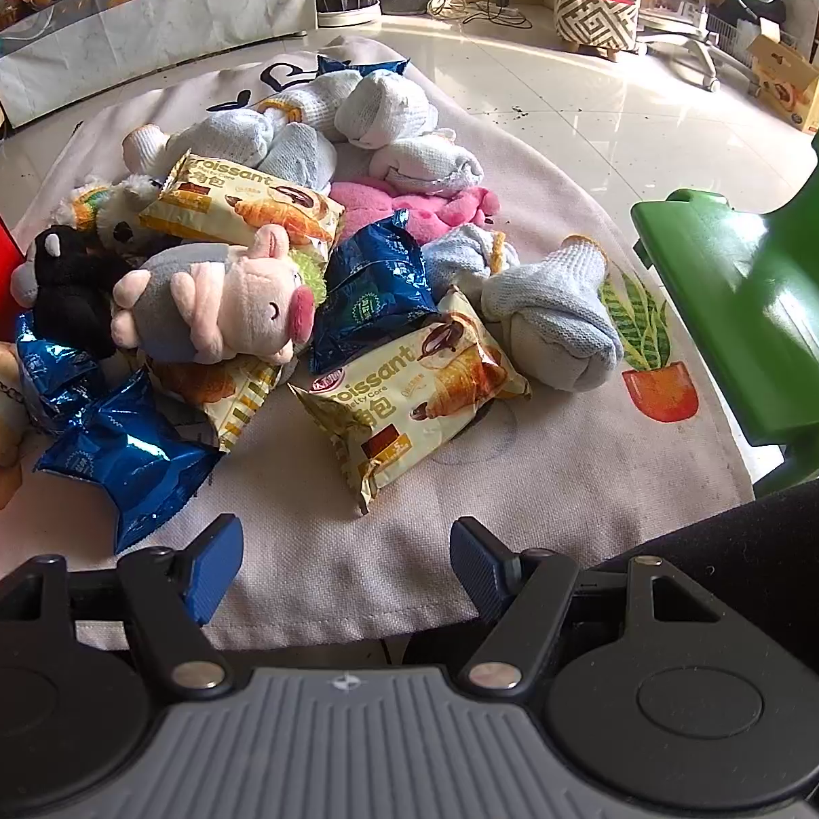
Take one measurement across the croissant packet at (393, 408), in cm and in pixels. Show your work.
Physical size ≈ 10.7 cm
Opposite edges: (333, 445), (498, 344)
Apparent size = √((498 − 333)² + (445 − 344)²) = 193 px
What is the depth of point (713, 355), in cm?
29.4
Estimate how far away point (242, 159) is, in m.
0.316
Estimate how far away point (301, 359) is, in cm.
32.0
